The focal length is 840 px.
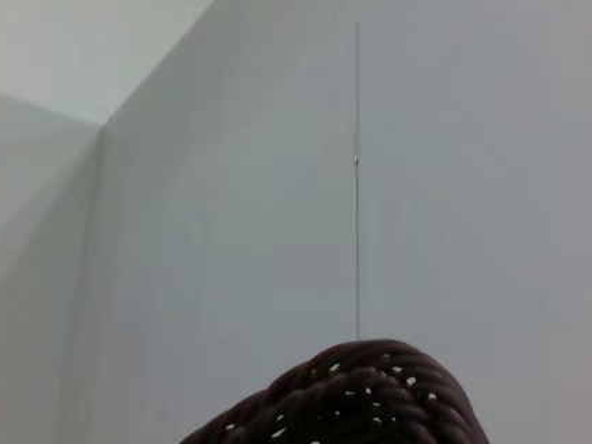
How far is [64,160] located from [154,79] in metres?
0.272

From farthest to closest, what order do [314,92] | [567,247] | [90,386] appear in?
[90,386], [314,92], [567,247]

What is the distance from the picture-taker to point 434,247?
82.3cm

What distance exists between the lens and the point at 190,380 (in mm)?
1212

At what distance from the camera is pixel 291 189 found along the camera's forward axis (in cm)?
110.6

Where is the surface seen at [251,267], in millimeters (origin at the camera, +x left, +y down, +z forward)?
(60, 61, 1145)

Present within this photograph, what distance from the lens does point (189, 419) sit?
118.3 cm

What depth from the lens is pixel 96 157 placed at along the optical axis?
185.6 centimetres

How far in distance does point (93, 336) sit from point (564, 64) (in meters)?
1.119

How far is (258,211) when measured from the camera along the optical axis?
3.846ft

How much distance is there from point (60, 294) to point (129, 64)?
0.571 metres

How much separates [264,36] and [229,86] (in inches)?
4.50

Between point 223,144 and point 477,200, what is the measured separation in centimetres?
62.7

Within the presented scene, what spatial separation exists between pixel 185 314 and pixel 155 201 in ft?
1.025

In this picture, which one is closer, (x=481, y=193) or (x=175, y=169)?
(x=481, y=193)

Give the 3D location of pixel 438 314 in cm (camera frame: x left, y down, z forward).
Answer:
(-13.3, 8.6, 79.4)

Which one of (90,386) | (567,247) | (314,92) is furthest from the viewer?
(90,386)

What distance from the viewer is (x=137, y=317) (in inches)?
57.06

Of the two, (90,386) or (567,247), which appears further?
(90,386)

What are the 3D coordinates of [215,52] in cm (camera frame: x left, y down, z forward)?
(14.4, -30.4, 148.5)

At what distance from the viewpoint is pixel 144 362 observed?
4.483ft

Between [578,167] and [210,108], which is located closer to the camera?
[578,167]

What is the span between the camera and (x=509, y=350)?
70.8 centimetres
